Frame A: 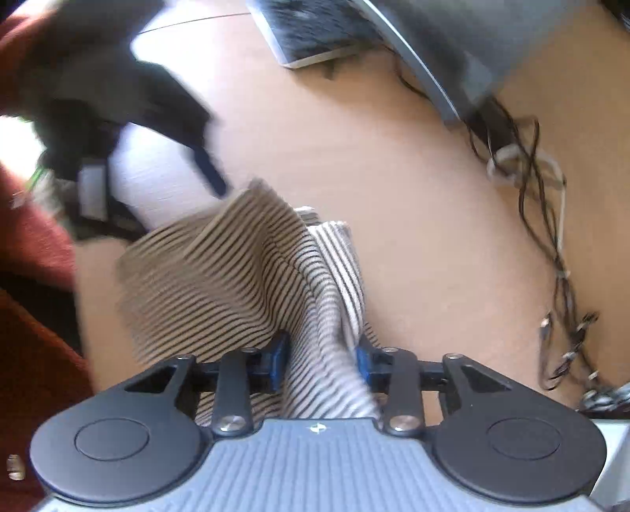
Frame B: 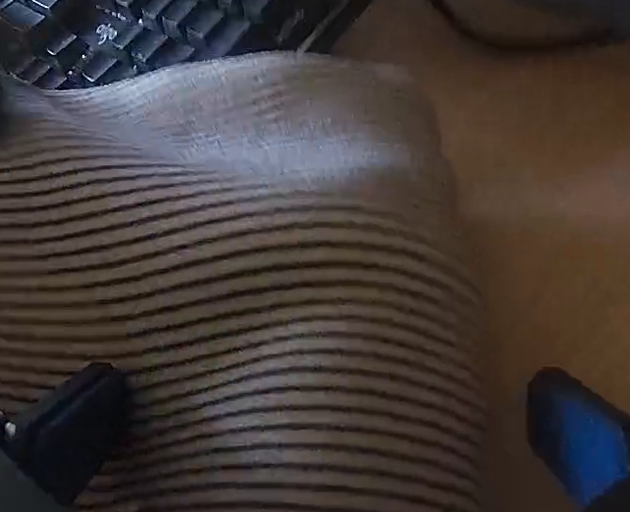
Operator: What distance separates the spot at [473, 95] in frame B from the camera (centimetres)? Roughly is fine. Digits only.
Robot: 29
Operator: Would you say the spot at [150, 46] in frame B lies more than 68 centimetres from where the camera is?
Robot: no
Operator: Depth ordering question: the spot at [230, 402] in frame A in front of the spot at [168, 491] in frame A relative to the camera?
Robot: no
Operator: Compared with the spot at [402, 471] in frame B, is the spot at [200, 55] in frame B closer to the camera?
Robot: no
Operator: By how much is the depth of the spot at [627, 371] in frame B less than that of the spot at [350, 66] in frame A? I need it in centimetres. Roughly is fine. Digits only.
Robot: 13
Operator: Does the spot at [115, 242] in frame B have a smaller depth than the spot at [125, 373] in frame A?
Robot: yes
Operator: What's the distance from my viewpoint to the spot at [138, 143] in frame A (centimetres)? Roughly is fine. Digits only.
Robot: 25
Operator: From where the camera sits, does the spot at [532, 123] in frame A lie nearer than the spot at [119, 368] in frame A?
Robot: no
